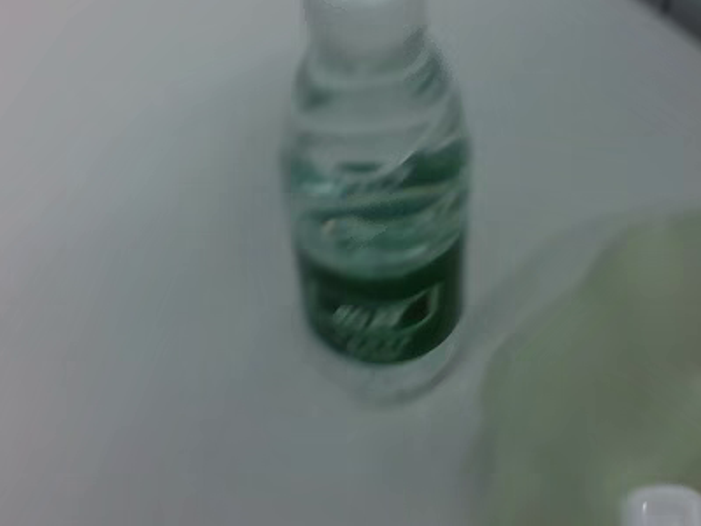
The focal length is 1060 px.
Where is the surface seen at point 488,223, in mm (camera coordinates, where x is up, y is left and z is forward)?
(16, -58, 441)

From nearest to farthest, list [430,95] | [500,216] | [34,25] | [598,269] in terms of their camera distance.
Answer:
[430,95], [598,269], [500,216], [34,25]

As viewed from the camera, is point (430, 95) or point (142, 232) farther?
point (142, 232)

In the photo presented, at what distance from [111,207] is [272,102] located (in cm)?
8.8

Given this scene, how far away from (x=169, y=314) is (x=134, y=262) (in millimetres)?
31

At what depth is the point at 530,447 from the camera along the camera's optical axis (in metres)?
0.339

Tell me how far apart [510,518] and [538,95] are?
0.737 feet

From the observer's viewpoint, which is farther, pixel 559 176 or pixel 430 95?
pixel 559 176

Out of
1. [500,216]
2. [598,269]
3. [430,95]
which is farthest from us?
[500,216]

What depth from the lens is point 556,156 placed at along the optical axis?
0.459 meters

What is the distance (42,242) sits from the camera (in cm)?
45.2

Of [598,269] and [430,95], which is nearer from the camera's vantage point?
[430,95]

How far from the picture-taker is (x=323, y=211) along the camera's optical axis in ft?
1.032

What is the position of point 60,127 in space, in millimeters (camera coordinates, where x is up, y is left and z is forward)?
(62, 131, 490)

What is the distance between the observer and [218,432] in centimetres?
39.5

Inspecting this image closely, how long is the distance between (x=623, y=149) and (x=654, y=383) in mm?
125

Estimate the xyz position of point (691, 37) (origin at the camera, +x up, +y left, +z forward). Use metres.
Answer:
(0.113, -0.171, 0.523)

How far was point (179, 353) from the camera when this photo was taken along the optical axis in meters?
0.416

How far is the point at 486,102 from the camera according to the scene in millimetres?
481

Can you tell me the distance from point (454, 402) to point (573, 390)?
5.4 centimetres

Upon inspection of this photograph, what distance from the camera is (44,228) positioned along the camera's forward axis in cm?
45.6

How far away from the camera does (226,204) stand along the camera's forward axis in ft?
1.501

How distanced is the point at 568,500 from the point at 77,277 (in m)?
0.216
